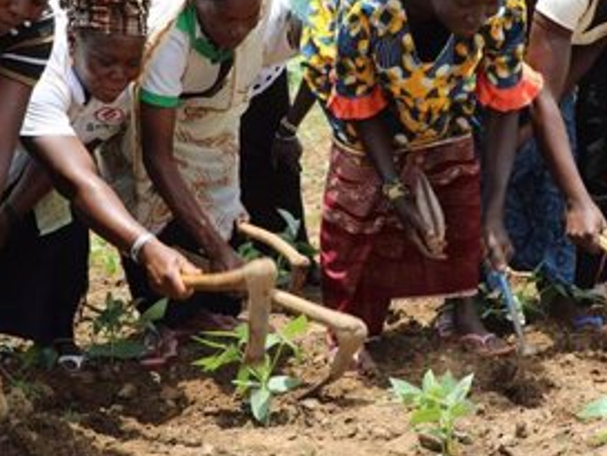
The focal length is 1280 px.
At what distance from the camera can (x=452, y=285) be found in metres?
3.80

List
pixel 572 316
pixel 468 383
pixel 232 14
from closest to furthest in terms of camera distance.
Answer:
pixel 468 383, pixel 232 14, pixel 572 316

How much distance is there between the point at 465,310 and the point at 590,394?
54 centimetres

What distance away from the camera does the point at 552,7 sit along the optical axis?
3.73 meters

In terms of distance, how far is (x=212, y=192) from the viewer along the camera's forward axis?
3.85 m

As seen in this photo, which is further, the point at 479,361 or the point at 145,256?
the point at 479,361

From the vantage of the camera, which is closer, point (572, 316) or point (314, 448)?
point (314, 448)

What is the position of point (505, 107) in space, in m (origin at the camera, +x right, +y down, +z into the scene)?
(0.57, -0.34, 3.58)

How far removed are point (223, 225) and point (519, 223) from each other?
41.2 inches

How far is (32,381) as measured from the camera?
3.56m

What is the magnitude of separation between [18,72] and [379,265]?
1.29m

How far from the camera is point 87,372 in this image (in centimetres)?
365

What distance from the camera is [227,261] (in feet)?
11.0

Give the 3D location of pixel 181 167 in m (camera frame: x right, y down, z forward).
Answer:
(-0.36, -0.18, 3.78)

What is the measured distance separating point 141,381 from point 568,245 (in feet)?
4.87

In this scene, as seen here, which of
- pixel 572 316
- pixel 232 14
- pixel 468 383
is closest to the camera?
pixel 468 383

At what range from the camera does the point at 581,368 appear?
3.69 meters

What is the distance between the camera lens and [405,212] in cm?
353

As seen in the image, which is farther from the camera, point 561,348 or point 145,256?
point 561,348

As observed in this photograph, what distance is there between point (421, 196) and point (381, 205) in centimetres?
12

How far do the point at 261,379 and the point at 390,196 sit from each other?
625 mm

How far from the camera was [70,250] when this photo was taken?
372 centimetres

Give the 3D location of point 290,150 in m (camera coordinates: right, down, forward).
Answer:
(-0.05, -0.29, 4.85)
